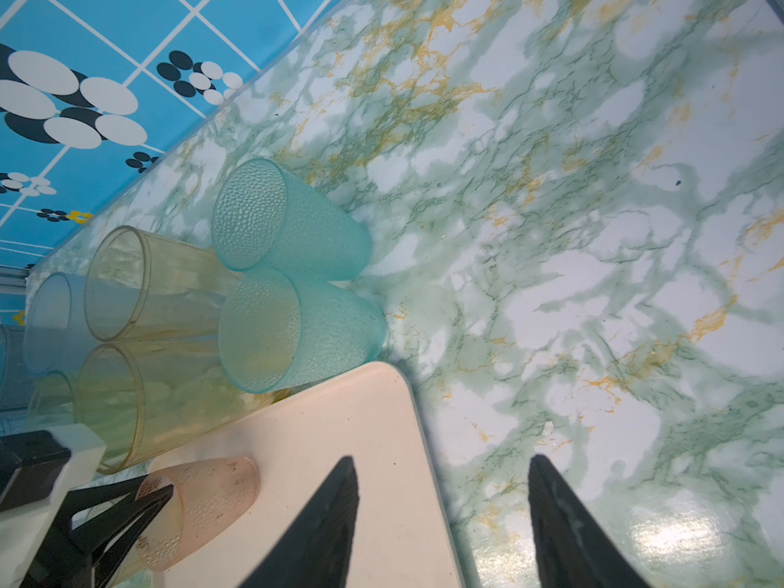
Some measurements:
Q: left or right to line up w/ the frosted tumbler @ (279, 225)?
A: Pretty sure it's left.
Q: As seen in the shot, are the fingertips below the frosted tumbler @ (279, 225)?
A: Yes.
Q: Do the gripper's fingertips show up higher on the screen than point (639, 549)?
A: Yes.
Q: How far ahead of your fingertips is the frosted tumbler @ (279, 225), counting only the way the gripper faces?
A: Approx. 15.6 cm.
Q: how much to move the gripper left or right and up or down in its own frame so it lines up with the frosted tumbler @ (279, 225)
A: Go 10.7 cm left and 2.1 cm up.
